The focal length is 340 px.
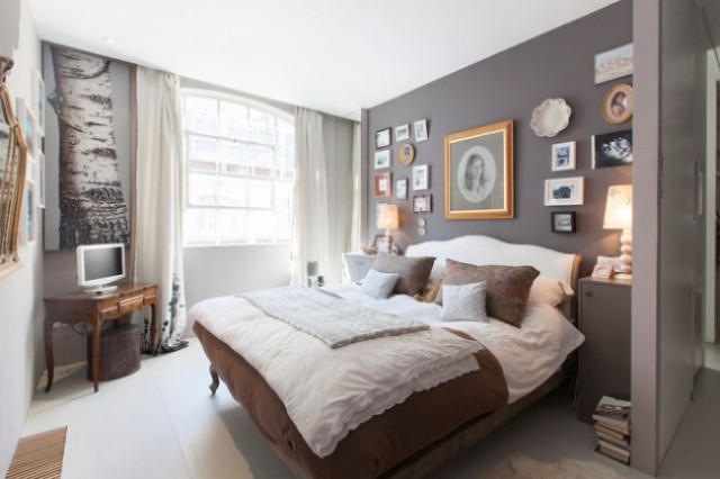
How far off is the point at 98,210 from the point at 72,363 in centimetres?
144

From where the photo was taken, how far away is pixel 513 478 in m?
1.67

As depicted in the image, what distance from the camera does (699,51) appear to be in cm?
256

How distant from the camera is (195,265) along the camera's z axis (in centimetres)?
383

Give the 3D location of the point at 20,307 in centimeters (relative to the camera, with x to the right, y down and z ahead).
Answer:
(-213, 43, 212)

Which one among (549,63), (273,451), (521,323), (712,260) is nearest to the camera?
(273,451)

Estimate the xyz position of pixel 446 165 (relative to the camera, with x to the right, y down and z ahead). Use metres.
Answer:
(0.90, -0.77, 3.54)

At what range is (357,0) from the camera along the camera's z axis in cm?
239

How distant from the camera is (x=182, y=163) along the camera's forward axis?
3596mm

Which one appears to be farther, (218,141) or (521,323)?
(218,141)

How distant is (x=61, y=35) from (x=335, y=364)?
3602 mm

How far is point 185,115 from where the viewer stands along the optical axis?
383 centimetres

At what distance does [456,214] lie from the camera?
3.47 meters

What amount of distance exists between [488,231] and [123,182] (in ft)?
11.9

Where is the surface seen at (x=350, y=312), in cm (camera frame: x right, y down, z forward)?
(-6, 45, 211)

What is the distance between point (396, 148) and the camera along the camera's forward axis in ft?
13.6

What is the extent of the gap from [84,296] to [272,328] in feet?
6.22

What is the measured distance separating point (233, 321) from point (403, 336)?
1065mm

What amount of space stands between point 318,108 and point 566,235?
3.38 metres

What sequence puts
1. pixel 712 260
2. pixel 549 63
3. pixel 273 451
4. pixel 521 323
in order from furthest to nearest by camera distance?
pixel 712 260
pixel 549 63
pixel 521 323
pixel 273 451

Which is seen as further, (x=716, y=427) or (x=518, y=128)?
(x=518, y=128)

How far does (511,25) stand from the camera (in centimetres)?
268
